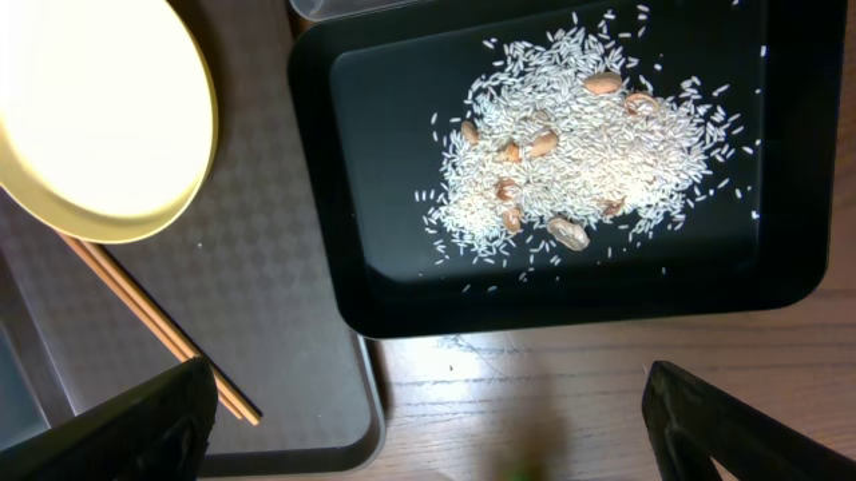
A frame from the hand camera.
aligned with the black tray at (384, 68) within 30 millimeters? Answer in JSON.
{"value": false}
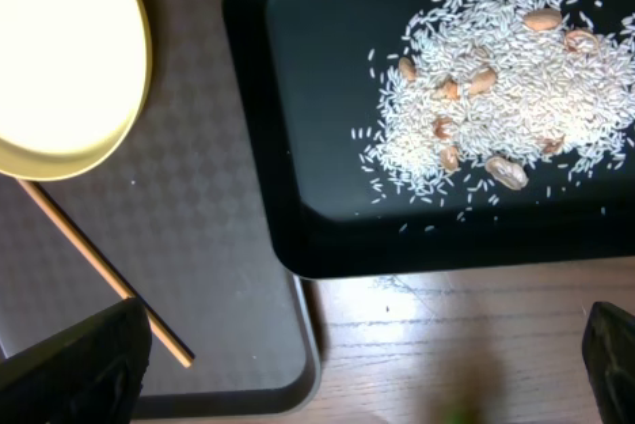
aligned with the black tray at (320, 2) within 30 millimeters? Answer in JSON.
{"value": false}
